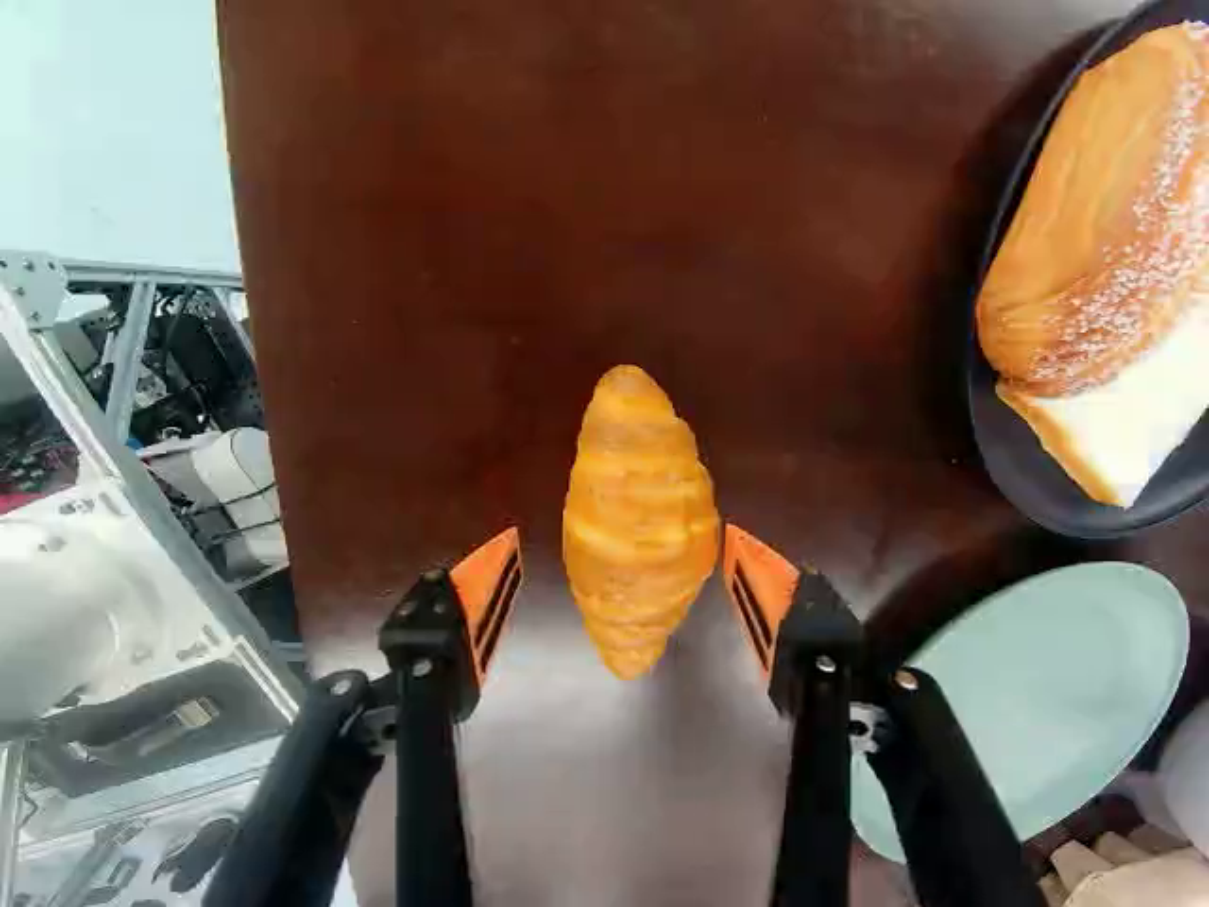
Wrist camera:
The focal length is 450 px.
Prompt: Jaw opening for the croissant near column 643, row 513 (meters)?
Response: That'd be about 0.066 meters.

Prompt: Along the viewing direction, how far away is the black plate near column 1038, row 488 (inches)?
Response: Around 9.5 inches.

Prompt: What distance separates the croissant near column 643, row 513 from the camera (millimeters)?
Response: It's roughly 173 millimeters from the lens.

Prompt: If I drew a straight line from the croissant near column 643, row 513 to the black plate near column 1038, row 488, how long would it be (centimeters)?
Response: Around 22.9 centimeters, point to point.

